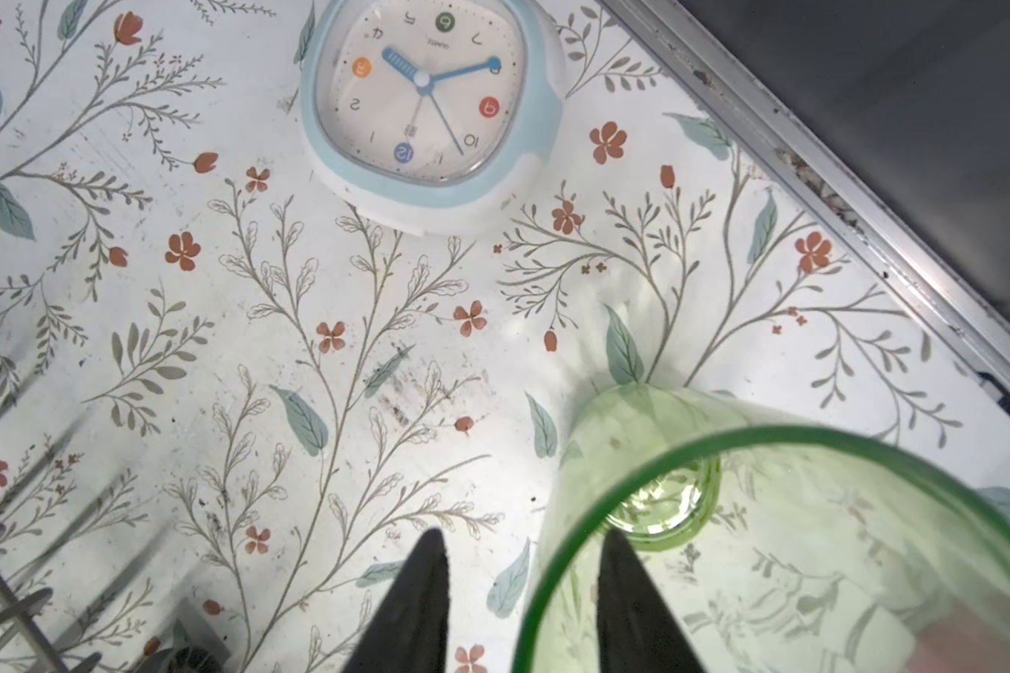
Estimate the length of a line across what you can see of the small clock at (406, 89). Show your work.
Physical span ≈ 10.0 cm
Endpoints: (306, 55), (554, 139)
Apparent span = √((554 − 306)² + (139 − 55)²) = 262 px
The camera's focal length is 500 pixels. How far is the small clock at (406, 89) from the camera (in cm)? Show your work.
Depth = focal length × physical span / apparent span = 500 × 10.0 / 262 = 19.1 cm
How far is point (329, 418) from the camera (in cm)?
21.8
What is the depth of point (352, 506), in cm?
21.5
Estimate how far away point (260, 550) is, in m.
0.22
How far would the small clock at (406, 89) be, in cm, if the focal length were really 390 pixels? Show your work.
Depth = focal length × physical span / apparent span = 390 × 10.0 / 262 = 14.9 cm
